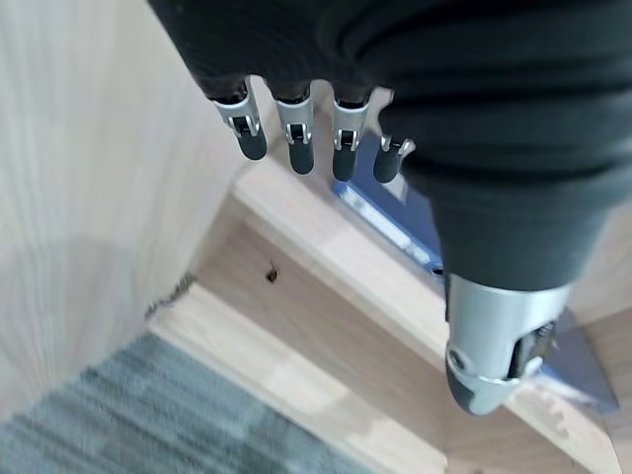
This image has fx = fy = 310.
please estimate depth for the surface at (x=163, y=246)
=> 35.7 cm
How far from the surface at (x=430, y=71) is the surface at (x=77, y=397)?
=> 66.6 cm
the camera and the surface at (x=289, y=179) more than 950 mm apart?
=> No
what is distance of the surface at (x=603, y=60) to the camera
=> 4.7 cm
